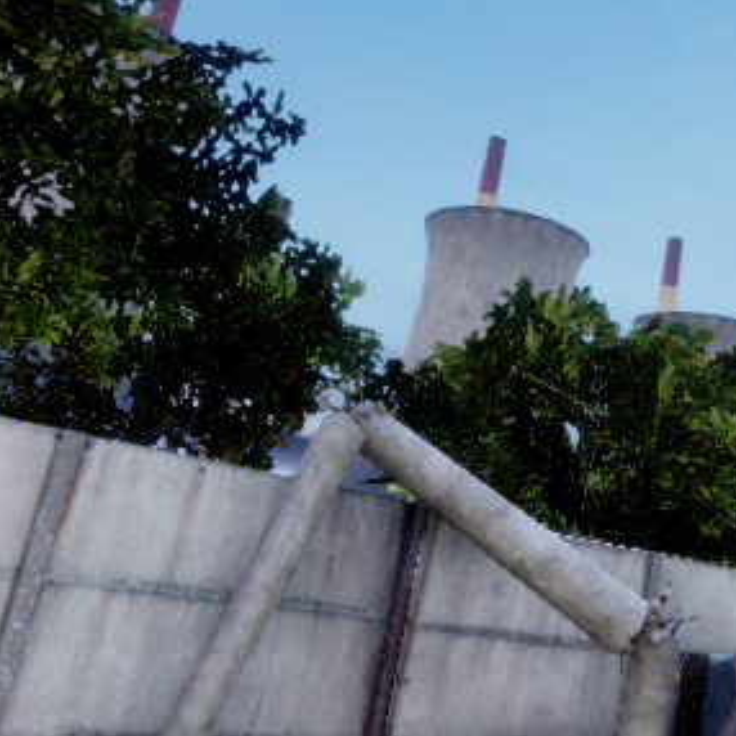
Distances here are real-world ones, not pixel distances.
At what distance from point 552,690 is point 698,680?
4.64 feet

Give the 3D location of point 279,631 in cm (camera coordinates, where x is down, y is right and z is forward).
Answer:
(198, -63, 664)

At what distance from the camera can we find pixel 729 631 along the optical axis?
935cm

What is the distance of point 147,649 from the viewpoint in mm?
6132

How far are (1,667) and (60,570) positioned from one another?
2.11ft

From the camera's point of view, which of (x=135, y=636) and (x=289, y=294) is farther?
(x=289, y=294)

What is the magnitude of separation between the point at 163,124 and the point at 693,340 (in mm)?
10016

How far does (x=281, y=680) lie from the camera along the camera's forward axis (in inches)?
262

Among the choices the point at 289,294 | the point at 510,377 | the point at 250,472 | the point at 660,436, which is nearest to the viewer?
the point at 250,472

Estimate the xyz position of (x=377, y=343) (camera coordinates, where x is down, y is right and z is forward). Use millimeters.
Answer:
(-466, 229, 13950)

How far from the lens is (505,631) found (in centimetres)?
757

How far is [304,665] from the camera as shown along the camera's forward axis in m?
6.75

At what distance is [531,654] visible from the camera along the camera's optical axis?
7.74 meters

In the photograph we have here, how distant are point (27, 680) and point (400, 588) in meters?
2.83

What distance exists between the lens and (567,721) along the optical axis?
8009 mm

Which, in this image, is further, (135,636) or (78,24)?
(78,24)

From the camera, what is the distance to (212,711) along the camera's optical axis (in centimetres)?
594

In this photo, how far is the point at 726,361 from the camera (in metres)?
22.5

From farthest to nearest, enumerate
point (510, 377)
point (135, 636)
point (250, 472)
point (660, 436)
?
point (660, 436) > point (510, 377) > point (250, 472) > point (135, 636)

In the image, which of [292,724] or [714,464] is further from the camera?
[714,464]

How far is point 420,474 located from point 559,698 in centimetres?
284

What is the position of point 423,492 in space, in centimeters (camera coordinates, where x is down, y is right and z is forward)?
(99, 49, 686)

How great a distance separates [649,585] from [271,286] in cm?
737
